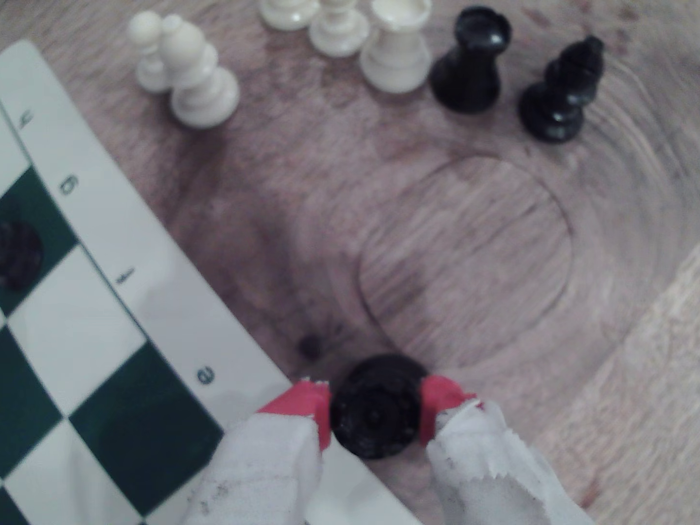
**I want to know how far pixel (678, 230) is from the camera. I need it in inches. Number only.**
6.5

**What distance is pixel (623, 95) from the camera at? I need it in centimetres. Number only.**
17.7

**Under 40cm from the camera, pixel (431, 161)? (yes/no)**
Yes

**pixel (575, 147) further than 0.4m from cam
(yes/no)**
No

